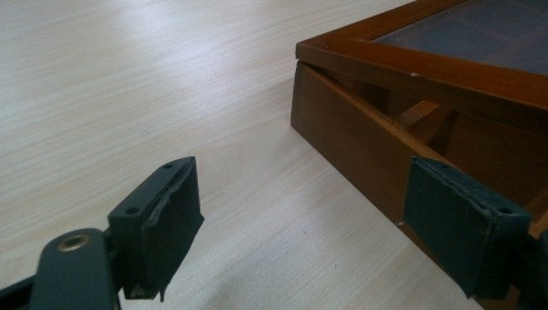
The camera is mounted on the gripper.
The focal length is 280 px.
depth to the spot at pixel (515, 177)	14.7 cm.
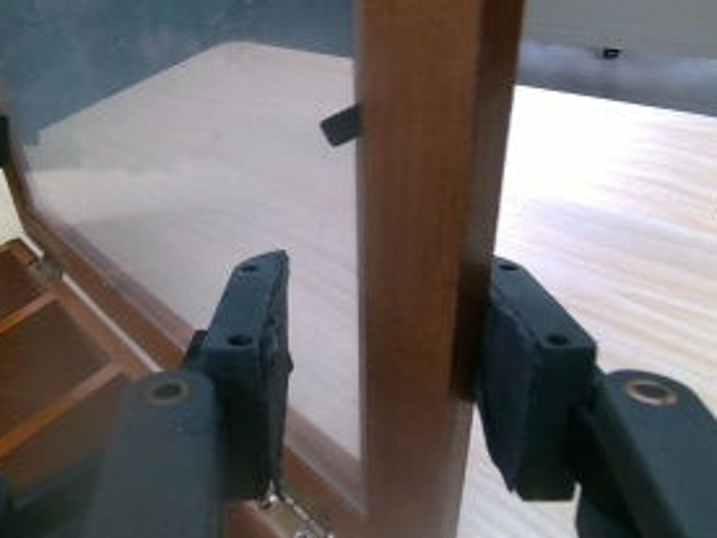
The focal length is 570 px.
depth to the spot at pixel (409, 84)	6.9 cm.
